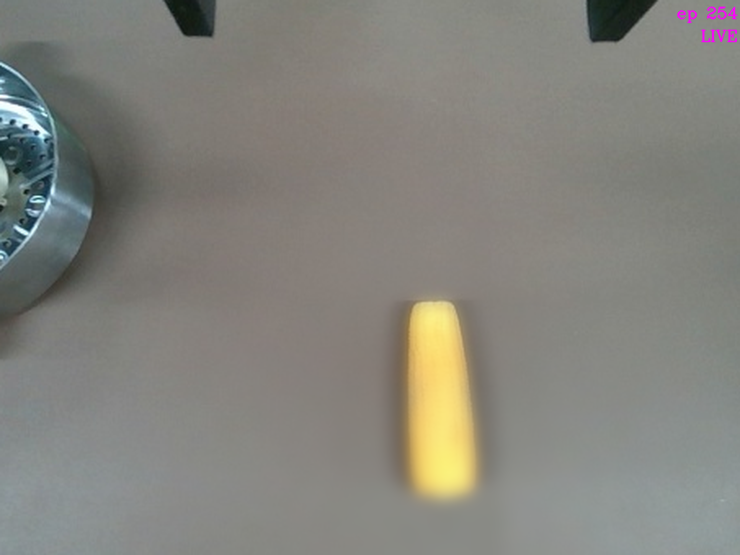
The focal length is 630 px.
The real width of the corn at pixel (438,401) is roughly 5.0 cm.
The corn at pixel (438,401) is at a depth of 49.3 cm.
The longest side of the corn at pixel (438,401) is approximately 15.3 cm.
